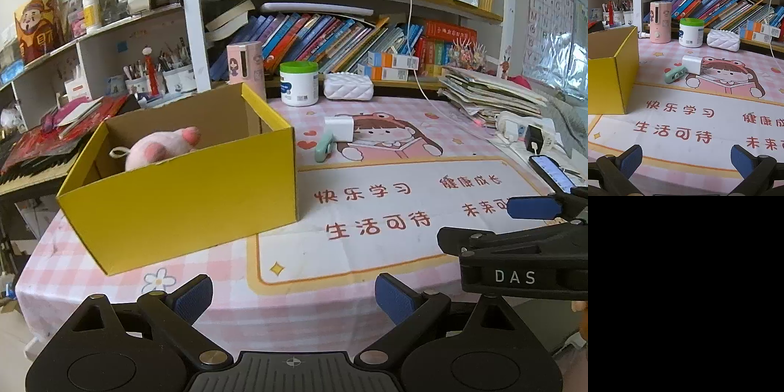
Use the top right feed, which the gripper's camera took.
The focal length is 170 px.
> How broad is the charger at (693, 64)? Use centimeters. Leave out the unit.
5.2
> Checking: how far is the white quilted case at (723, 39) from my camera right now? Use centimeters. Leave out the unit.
60.7
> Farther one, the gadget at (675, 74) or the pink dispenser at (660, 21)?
pink dispenser
